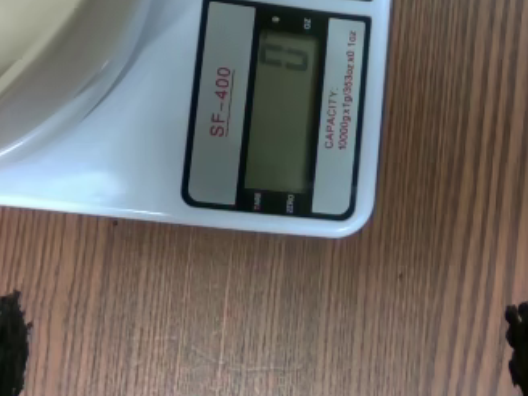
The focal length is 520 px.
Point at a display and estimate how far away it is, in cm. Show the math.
Position in the image: (285, 113)
Edges: (277, 190), (291, 35)
Size in pixels = √((291 − 277)² + (190 − 35)²) = 156 px
Actual size ≈ 5.0 cm
Distance = focal length × actual size ÷ size in pixels = 520 × 5.0 ÷ 156 = 16.7 cm
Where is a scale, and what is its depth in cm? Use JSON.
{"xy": [227, 137], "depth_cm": 16.5}
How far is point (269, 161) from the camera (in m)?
0.17
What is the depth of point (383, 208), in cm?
18.3
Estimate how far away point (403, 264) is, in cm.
18.2
